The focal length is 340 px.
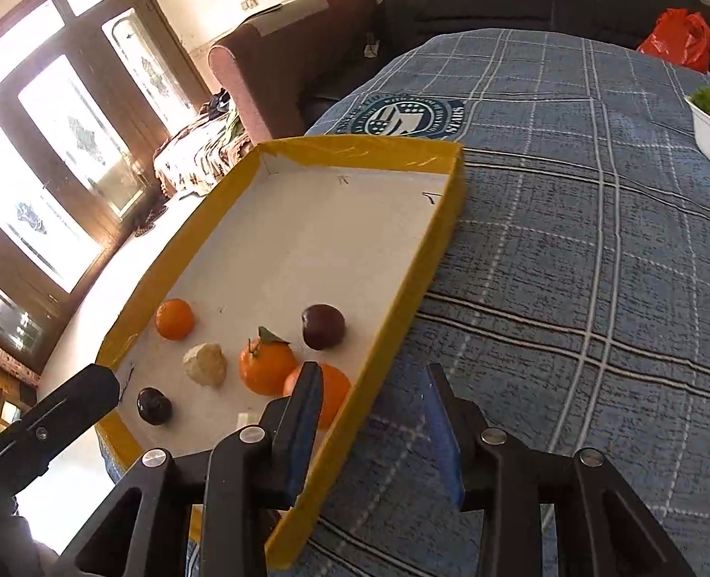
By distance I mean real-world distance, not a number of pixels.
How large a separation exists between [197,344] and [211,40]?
10.216 feet

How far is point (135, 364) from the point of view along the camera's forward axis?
25.7 cm

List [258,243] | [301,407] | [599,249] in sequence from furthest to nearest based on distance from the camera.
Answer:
[258,243] → [599,249] → [301,407]

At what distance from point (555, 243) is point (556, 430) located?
12.6 cm

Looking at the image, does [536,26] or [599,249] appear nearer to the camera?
[599,249]

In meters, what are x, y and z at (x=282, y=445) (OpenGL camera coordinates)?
(-0.018, -0.038, -0.074)

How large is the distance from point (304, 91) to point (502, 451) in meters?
1.504

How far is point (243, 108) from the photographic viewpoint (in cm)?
120.4

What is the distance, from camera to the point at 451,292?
20.9cm

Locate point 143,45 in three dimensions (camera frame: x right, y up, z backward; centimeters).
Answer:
(-194.5, 216.8, -195.5)

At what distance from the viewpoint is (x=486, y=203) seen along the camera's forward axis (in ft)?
0.805

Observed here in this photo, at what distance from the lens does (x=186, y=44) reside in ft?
7.339

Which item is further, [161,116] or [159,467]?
[161,116]

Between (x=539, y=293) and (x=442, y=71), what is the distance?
1.359 feet

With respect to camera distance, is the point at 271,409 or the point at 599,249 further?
the point at 599,249

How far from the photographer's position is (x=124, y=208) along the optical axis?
2449mm

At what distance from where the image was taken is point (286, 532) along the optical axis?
123 mm

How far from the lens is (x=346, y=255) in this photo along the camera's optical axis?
25.6 centimetres

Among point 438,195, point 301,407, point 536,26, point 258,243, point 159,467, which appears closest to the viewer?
point 159,467

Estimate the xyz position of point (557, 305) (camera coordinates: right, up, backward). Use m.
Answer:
(0.125, -0.011, -0.179)

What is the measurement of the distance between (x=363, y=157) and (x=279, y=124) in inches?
46.20

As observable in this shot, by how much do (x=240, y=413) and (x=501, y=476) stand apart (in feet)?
0.597

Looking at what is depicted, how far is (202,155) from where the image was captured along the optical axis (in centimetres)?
170.8
